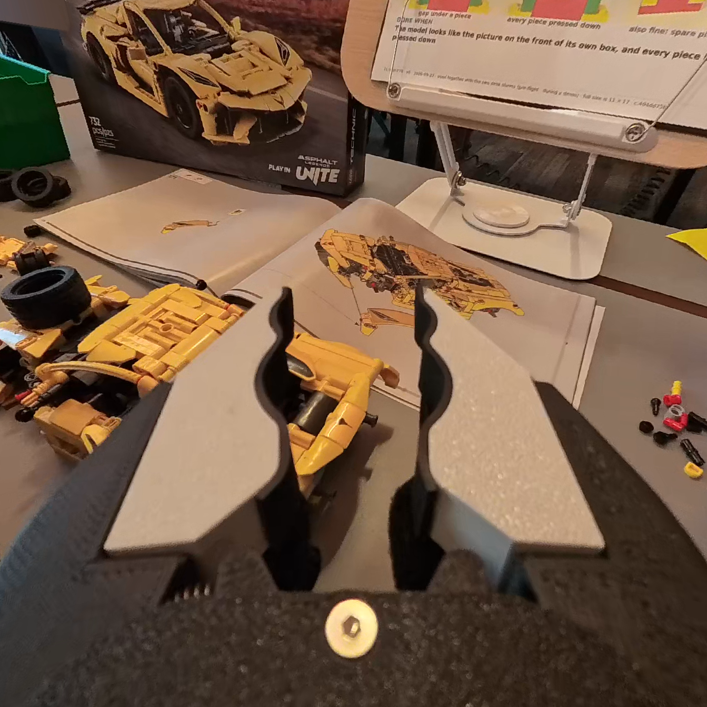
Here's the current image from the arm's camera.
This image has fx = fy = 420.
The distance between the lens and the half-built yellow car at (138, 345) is 22.0cm.
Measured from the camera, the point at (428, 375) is 10.5cm away.
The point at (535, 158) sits 256.0cm from the camera.
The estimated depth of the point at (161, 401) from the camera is 8.9cm.
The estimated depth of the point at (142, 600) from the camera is 5.8cm.
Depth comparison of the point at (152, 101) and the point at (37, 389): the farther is the point at (152, 101).
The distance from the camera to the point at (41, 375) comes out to 23.5cm.
